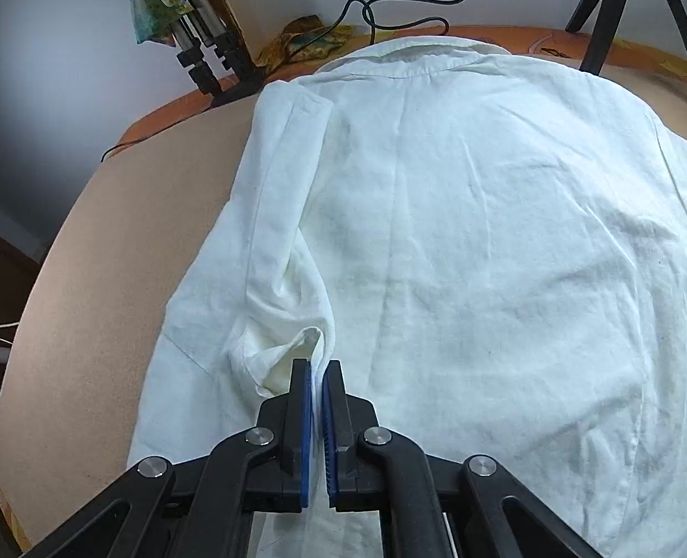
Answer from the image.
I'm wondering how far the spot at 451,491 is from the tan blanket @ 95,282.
About 33.0 cm, straight-line.
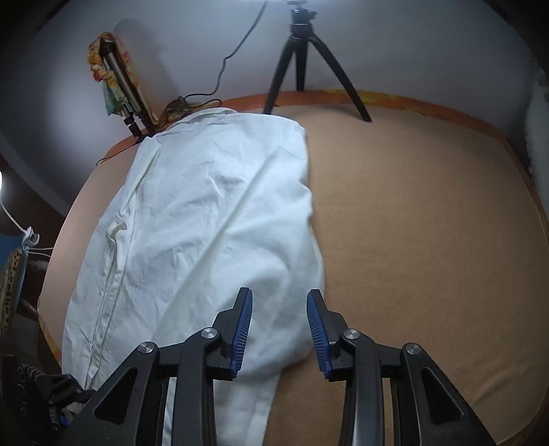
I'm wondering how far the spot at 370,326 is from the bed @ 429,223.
About 12.4 cm, straight-line.
